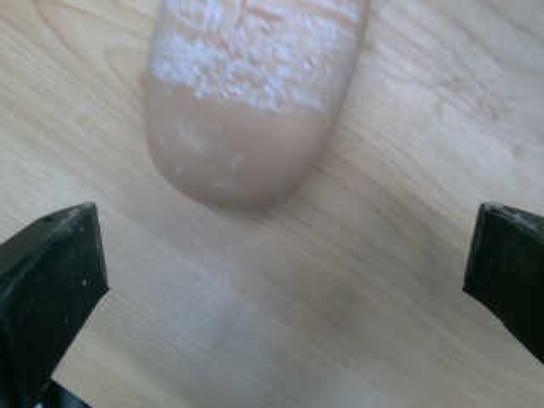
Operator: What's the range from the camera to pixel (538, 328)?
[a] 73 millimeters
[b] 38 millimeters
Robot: a
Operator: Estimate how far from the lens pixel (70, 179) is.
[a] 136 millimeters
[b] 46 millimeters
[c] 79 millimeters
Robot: a
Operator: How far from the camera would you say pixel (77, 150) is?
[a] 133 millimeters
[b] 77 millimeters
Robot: a
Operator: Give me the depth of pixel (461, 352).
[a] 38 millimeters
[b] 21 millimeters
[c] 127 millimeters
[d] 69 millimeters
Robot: c
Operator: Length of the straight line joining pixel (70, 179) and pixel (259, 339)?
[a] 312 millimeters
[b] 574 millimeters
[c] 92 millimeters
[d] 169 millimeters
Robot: c
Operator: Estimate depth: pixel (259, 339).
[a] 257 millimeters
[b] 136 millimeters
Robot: b
